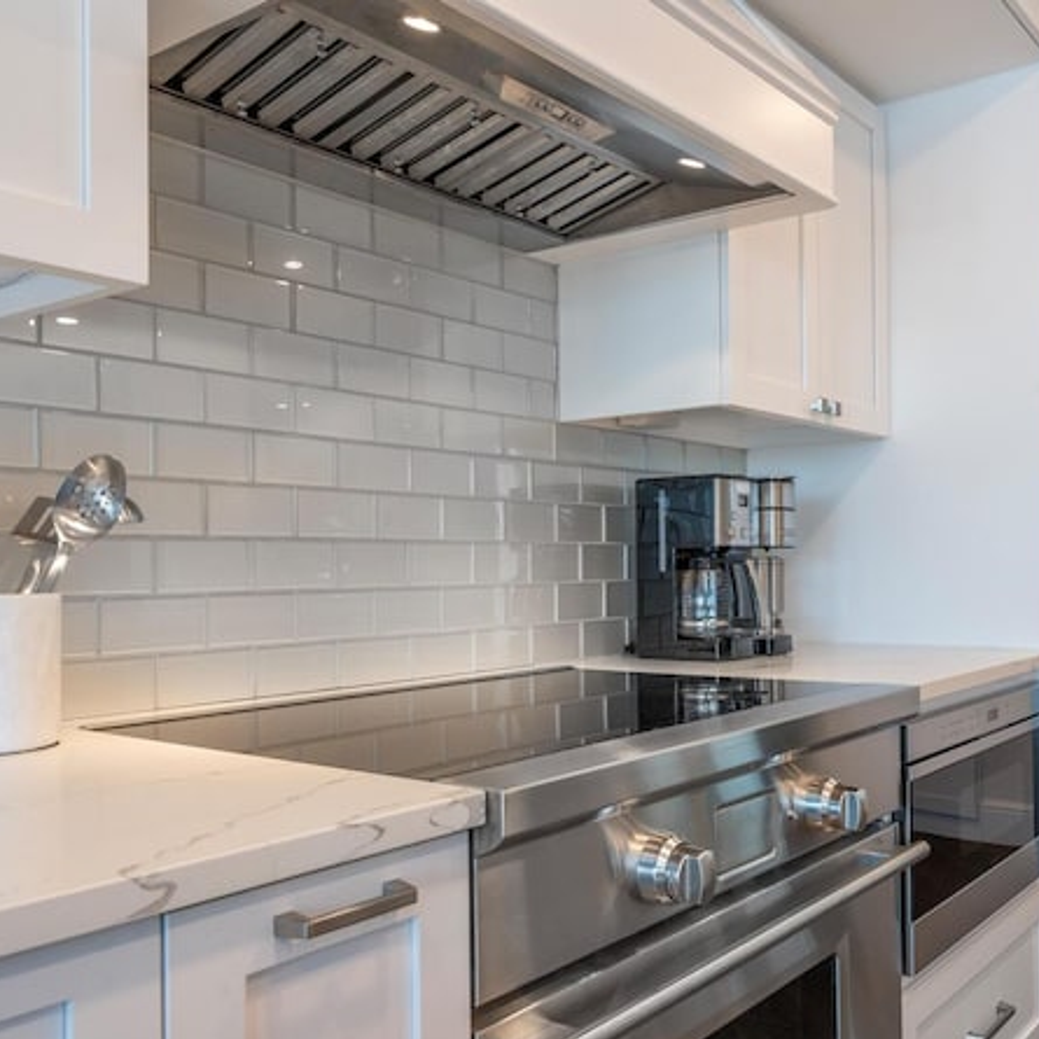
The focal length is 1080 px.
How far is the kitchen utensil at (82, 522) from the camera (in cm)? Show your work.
Edge pixels: (20, 591), (134, 500)
True size ~ 16.4 cm
Apparent size = sqrt((134 - 20)**2 + (591 - 500)**2) = 146 px
Depth = focal length * true size / apparent size = 1080 * 16.4 / 146 = 121.3 cm
